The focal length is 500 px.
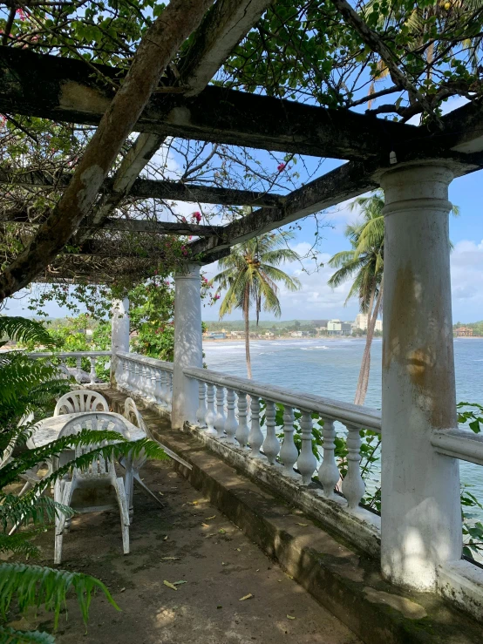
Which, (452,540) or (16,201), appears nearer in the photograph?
(452,540)

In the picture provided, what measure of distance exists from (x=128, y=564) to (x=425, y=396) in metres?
2.26

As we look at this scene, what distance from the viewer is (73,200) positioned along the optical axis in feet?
5.34

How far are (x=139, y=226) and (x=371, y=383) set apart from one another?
59381 millimetres

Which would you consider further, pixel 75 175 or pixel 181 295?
pixel 181 295

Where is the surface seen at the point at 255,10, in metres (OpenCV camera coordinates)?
(0.05, -1.04, 1.67)

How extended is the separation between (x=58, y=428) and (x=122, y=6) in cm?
343

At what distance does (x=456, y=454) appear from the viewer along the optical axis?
93.4 inches

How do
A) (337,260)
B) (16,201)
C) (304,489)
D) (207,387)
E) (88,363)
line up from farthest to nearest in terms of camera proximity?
(337,260), (88,363), (207,387), (16,201), (304,489)

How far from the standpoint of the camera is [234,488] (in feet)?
13.5

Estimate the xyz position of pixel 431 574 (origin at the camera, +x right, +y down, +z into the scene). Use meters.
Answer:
(0.94, 1.26, 2.48)

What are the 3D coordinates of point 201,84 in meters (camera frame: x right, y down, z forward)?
(-0.17, -1.03, 2.16)

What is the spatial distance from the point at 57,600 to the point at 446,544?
200 centimetres

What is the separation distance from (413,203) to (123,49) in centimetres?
159

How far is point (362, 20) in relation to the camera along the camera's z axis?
6.81 feet

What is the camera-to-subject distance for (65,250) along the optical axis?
562cm

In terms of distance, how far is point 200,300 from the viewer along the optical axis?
22.3ft

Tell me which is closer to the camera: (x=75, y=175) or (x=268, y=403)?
(x=75, y=175)

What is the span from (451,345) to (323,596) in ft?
5.02

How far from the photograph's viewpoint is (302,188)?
3664 millimetres

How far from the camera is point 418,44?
8.85 ft

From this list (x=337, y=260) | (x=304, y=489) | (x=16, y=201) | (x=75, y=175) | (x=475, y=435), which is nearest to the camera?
(x=75, y=175)

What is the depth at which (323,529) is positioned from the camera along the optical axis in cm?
324
